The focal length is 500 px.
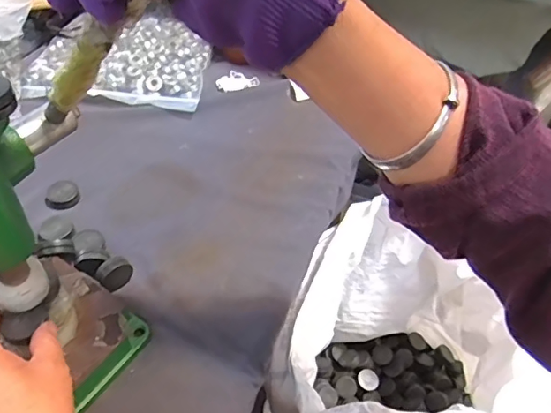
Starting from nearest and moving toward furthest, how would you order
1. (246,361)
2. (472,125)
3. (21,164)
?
(472,125) < (21,164) < (246,361)

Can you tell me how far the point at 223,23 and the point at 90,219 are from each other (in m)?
0.35

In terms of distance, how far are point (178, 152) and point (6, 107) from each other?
0.33m

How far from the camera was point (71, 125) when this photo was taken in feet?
1.14

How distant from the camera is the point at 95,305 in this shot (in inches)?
16.18

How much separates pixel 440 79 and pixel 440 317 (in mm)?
617

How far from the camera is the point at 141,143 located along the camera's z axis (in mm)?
598

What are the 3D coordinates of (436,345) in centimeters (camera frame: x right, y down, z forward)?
(28.1, 24.3, 88.5)

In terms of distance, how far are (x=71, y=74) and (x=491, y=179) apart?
23.7cm

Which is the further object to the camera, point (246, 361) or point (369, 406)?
point (369, 406)

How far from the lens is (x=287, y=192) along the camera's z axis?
1.845 feet

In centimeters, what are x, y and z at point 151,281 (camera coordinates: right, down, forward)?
(-11.7, 7.1, 46.2)

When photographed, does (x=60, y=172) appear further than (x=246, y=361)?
Yes

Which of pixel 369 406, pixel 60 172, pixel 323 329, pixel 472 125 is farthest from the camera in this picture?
pixel 323 329

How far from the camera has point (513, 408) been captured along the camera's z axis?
502mm

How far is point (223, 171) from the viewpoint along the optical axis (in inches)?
22.91

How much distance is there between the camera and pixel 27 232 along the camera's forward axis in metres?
0.32

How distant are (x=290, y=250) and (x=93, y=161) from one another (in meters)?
0.25

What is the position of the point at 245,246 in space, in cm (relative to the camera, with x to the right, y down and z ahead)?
(-3.0, 4.1, 50.4)

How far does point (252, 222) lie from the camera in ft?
1.74

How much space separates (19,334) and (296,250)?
263 millimetres

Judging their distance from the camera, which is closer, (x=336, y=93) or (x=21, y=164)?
(x=336, y=93)

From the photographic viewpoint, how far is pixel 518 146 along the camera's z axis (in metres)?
0.25
